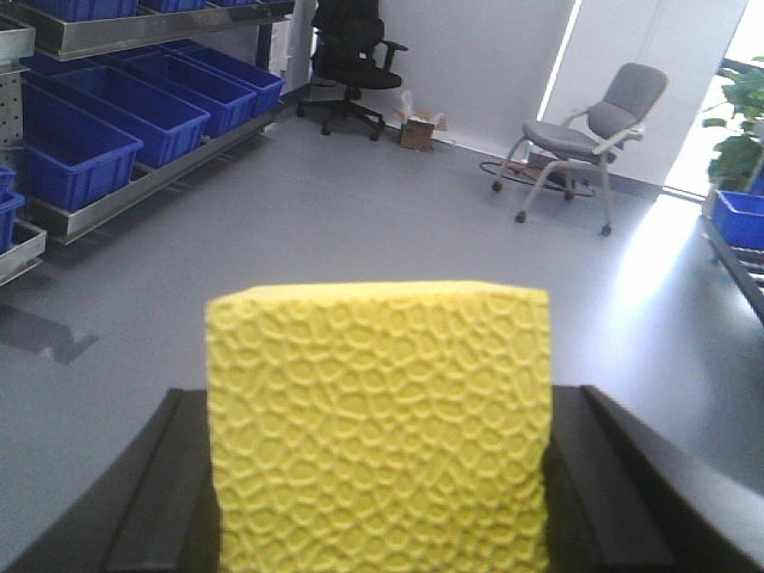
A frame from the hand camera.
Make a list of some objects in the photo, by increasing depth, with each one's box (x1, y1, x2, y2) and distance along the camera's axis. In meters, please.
blue plastic bin: [0, 190, 25, 254], 1.474 m
metal shelf: [0, 0, 295, 61], 1.557 m
metal shelf: [0, 220, 47, 285], 1.623 m
metal shelf: [27, 112, 276, 245], 1.786 m
blue plastic bin: [21, 81, 142, 211], 2.051 m
blue plastic bin: [54, 67, 210, 167], 2.470 m
blue plastic bin: [125, 54, 257, 137], 2.650 m
blue plastic bin: [711, 191, 764, 249], 2.875 m
blue plastic bin: [179, 48, 284, 116], 3.078 m
gray chair: [492, 63, 668, 236], 3.353 m
black office chair: [296, 0, 407, 141], 3.817 m
cardboard box: [400, 119, 435, 152], 4.022 m

